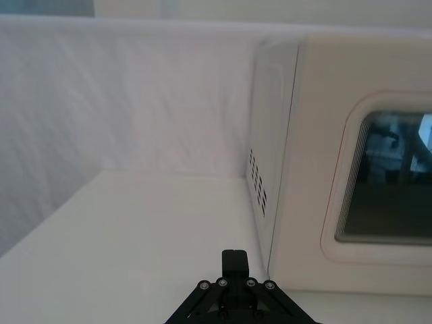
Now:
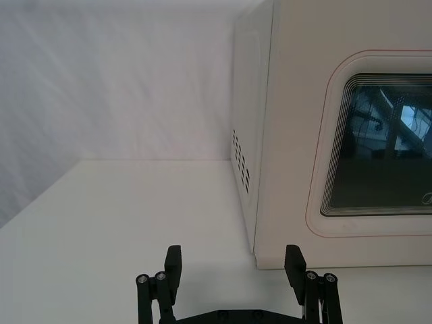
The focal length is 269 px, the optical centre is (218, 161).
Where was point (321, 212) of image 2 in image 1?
[335, 238]
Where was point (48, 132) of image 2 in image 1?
[75, 143]
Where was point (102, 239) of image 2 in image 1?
[124, 250]
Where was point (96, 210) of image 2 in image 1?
[117, 221]
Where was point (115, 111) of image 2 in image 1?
[138, 126]
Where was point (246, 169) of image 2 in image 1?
[263, 191]
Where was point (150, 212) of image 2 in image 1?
[169, 226]
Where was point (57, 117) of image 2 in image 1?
[84, 129]
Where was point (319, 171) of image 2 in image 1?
[335, 199]
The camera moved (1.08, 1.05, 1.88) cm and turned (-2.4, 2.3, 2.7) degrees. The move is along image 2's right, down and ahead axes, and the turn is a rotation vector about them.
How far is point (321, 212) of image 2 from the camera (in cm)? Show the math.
Same point in image 1: (335, 238)
Lens distortion: small
Without the rotation = (335, 238) rotated by (2.4, -2.3, -2.7) degrees = (324, 220)
Shift in y = 220 - 212 = 8 px, too small to triangulate
Depth by eye ≈ 23.9 cm
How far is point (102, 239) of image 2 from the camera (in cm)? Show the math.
Same point in image 1: (124, 250)
Lens distortion: small
Without the rotation = (124, 250) rotated by (2.4, -2.3, -2.7) degrees = (117, 243)
Shift in x = 117 - 102 = 15 px
Pixels from centre = 117 - 218 = -101 px
Depth = (focal length × move right - pixels from centre × move ahead) / shift = (269 × 1.08 - (-101) × 1.88) / 15 = (290.52 - (-189.88)) / 15 = 480.4 / 15 = 32.0 cm
